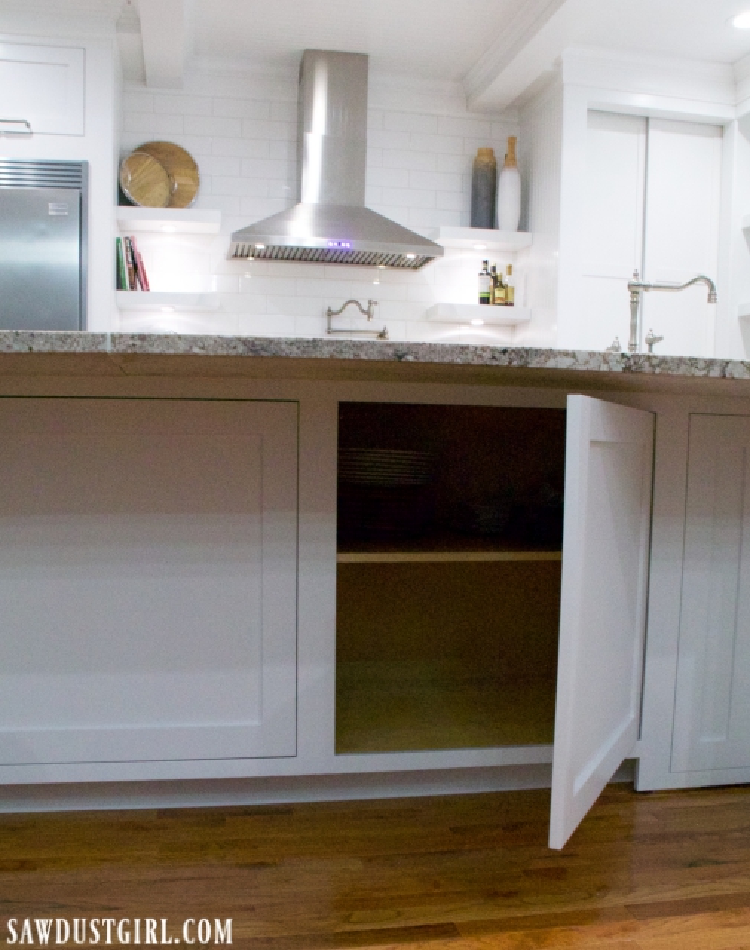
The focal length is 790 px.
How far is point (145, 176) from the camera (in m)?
3.605
